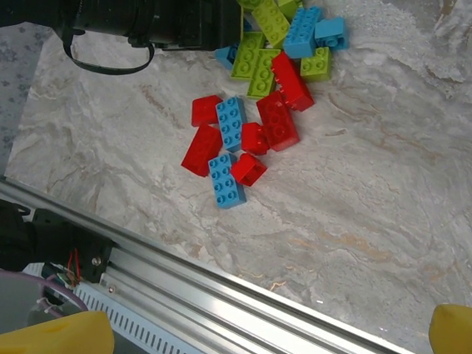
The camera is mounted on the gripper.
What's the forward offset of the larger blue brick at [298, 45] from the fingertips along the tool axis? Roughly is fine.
33 centimetres in the pointing direction.
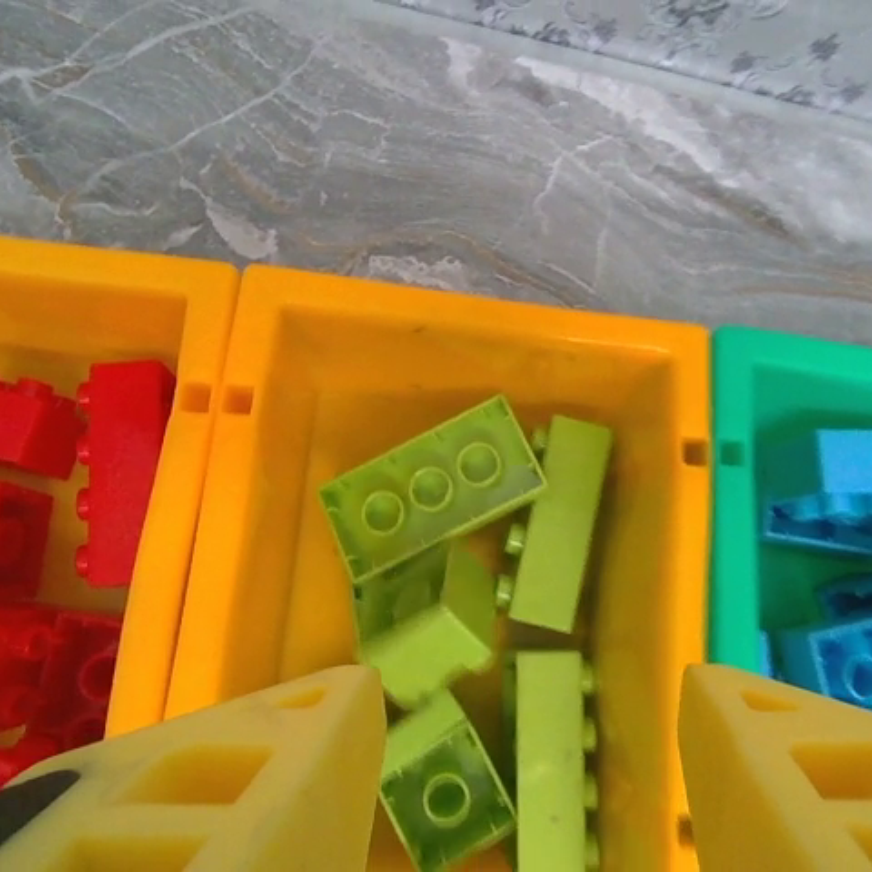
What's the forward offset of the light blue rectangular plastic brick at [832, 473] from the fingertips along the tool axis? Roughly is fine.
11 centimetres in the pointing direction.
